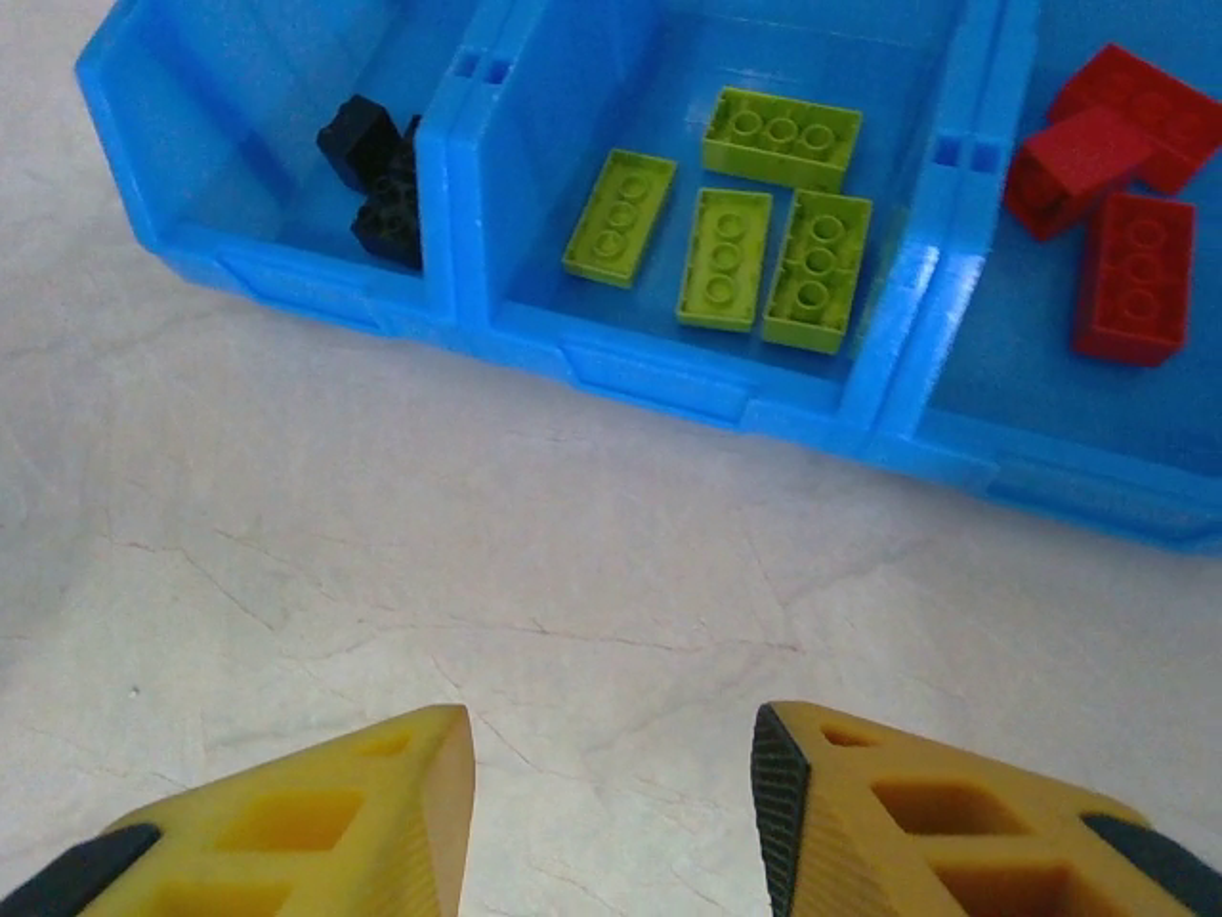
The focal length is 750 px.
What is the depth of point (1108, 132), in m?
0.30
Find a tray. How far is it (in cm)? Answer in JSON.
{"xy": [648, 365], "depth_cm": 26.8}
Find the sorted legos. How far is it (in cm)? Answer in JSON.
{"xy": [724, 255], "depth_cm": 32.5}
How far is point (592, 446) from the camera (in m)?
0.32
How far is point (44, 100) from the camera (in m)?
0.43
